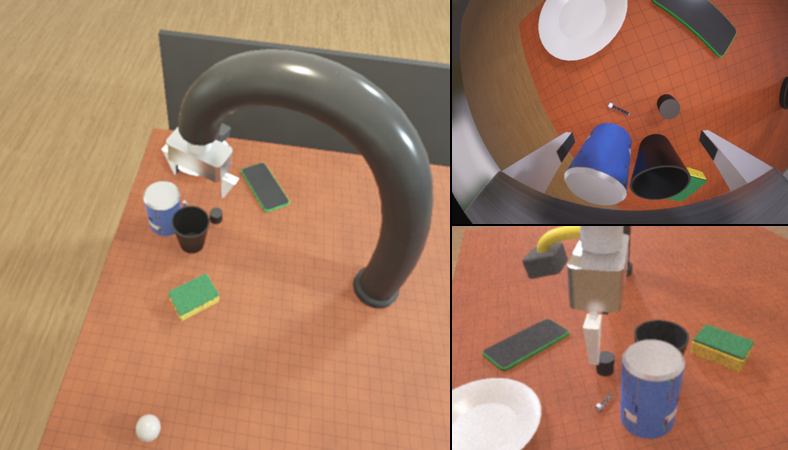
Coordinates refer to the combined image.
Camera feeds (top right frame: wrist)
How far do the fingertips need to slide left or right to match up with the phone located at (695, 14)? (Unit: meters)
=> 0.089 m to the right
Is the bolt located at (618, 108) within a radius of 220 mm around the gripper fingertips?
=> Yes
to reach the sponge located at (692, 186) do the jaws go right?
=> Yes
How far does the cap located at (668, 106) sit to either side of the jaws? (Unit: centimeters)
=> 4.2 cm to the right
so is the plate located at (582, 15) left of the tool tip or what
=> Yes
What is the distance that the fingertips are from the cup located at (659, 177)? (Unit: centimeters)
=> Approx. 12.9 cm
